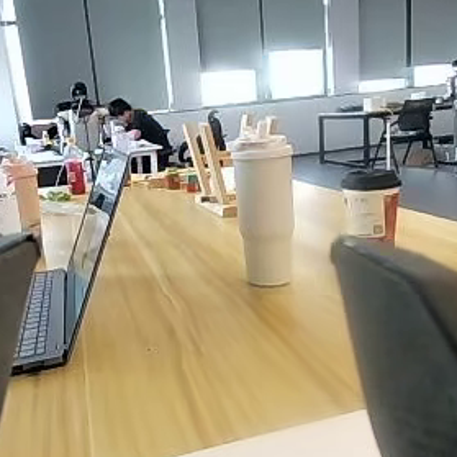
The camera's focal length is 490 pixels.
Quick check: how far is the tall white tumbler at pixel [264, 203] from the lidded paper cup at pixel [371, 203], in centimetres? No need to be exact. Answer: Somewhere around 14 centimetres.
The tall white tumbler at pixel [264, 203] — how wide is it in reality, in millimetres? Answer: Looks like 71 millimetres.
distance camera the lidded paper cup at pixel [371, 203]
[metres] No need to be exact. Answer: 0.63 metres, roughly.
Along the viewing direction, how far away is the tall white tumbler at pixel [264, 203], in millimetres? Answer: Roughly 611 millimetres from the viewpoint.
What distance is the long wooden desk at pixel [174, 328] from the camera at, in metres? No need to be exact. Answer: About 0.55 metres.
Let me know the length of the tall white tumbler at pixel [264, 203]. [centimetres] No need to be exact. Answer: About 22 centimetres.
